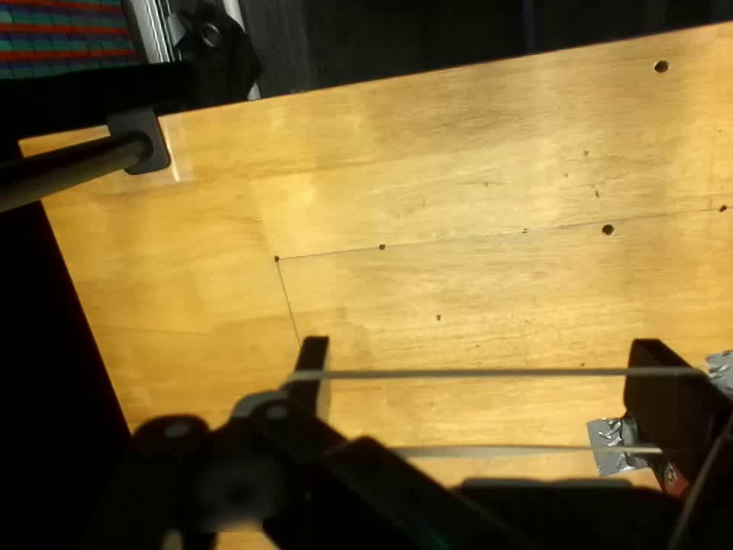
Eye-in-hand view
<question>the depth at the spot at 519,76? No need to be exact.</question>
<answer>Its depth is about 44 cm.</answer>
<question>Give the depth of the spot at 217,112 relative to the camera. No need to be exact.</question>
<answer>It's about 49 cm away.</answer>
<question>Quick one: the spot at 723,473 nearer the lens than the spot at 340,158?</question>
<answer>Yep.</answer>
